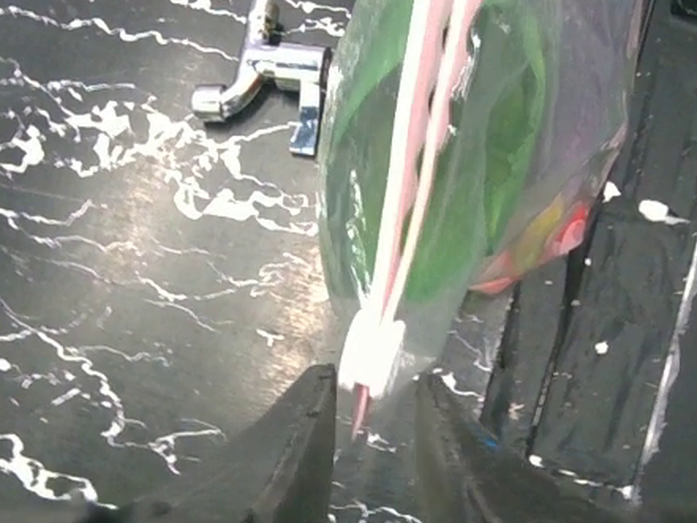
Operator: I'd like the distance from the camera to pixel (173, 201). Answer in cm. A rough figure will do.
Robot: Around 43 centimetres.
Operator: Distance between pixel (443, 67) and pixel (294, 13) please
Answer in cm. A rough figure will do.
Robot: Straight line: 34 centimetres.
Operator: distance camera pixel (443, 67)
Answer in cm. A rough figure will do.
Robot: Approximately 14 centimetres.
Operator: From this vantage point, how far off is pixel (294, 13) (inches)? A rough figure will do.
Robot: Looks like 18 inches.
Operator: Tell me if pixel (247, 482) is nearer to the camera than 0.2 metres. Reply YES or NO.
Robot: YES
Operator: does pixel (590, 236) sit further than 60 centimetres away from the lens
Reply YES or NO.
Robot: NO
